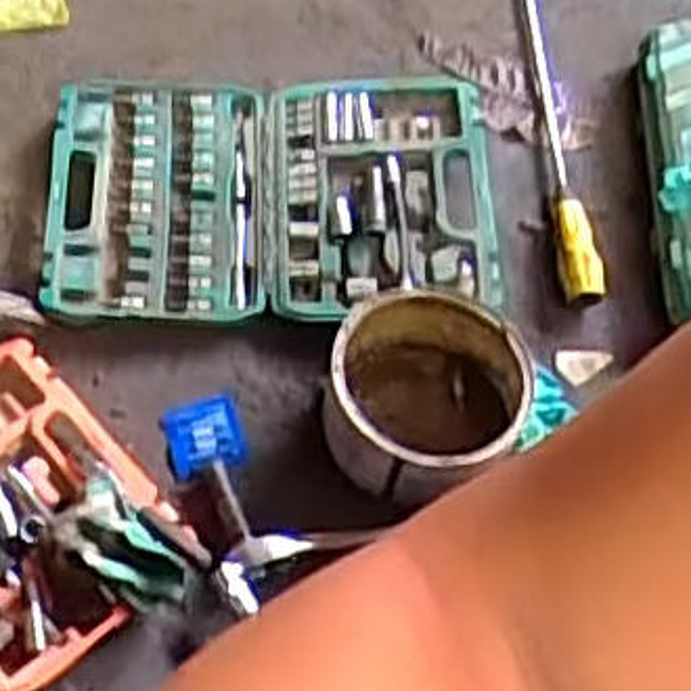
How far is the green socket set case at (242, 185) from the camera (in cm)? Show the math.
Opposite edges: (44, 211), (496, 202)
True size ≈ 41.0 cm
Apparent size = √((496 - 44)² + (211 - 202)²) = 452 px
Focal length ≈ 1280 px
Distance from the camera = focal length × true size / apparent size = 1280 × 41.0 / 452 = 116.1 cm
